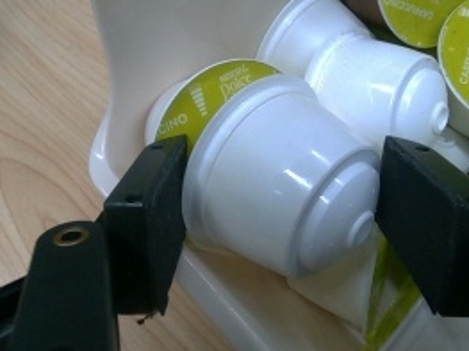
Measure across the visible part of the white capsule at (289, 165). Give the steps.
Physical span ~ 4.0 cm
Edges: (253, 261), (315, 98)
Span in pixels = sqrt((315 - 253)**2 + (261 - 98)**2) = 174 px
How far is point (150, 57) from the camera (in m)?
0.10
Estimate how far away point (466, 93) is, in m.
0.12
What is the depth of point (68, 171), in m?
0.17
